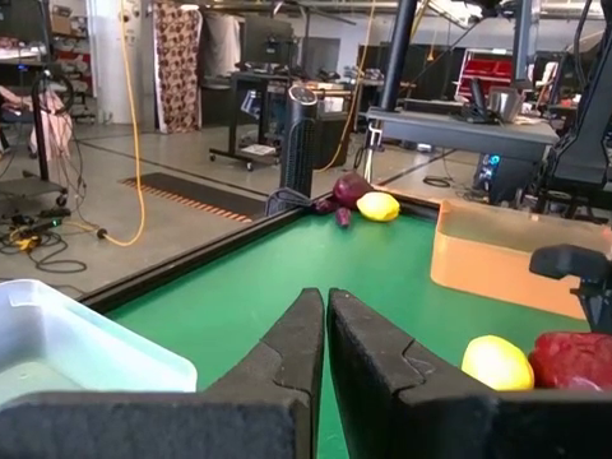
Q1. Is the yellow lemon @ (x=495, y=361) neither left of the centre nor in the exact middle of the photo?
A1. Yes.

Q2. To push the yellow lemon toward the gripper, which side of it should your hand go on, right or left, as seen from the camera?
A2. Right.

